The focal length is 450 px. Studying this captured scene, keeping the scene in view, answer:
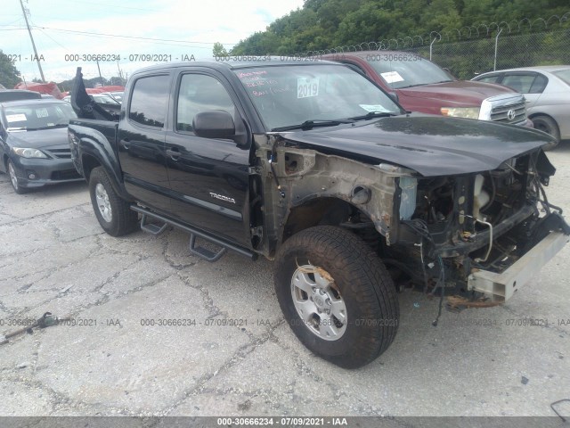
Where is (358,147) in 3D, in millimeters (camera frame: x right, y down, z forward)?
(431, -390, 2619)

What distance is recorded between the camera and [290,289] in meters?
3.09

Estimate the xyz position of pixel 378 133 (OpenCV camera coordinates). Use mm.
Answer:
(618, -530, 2932)

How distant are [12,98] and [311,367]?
13.5 metres

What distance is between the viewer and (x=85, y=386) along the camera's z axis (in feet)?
9.67

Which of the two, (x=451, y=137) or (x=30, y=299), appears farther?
(x=30, y=299)

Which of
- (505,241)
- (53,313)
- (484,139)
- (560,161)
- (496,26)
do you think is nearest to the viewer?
(484,139)

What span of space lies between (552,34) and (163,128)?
46.3 feet

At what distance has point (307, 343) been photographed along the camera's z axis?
3.05 metres

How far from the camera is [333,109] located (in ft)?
11.7

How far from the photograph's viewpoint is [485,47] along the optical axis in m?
15.3

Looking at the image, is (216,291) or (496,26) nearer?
(216,291)

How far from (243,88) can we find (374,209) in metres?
1.48

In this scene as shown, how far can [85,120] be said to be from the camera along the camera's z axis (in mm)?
5492

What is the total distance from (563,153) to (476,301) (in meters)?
7.01

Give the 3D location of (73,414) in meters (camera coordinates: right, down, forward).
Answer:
(-1.29, 1.22, 2.72)

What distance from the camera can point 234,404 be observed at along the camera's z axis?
271 cm

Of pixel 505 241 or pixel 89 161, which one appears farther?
pixel 89 161

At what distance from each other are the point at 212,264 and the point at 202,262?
123mm

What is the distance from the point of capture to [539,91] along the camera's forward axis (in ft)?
27.8

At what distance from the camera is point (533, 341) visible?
10.0ft

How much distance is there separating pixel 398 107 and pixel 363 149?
1736mm

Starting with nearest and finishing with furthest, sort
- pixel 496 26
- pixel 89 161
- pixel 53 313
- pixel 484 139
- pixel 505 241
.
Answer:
1. pixel 484 139
2. pixel 505 241
3. pixel 53 313
4. pixel 89 161
5. pixel 496 26
